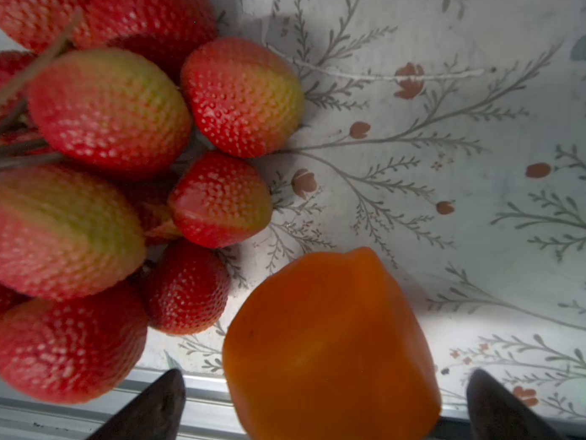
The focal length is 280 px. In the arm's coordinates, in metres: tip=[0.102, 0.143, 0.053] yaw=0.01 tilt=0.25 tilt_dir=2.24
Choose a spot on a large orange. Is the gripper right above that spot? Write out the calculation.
Large orange: pixel (323, 323)
Going straight down, the gripper lands at: (332, 388)
Error right in the image: about -0.002 m
Error up in the image: about 0.027 m
Image right, in the arm's axes = (cos(yaw), sin(yaw)) = (cos(0.01), sin(0.01)) = (1.000, 0.010)
Image up, in the arm's axes = (-sin(yaw), cos(yaw)) = (-0.010, 1.000)
Move = error right * image right + error up * image up = -0.002 * (1.000, 0.010) + 0.027 * (-0.010, 1.000) = (-0.002, 0.027) m
Target = tip + move = (0.102, 0.143) + (-0.002, 0.027) = (0.100, 0.170) m
Distance to move = sqrt((-0.002)^2 + 0.027^2) = 0.027 m
Lined up (within 0.02 m)? 0.027 >= 0.02, so no
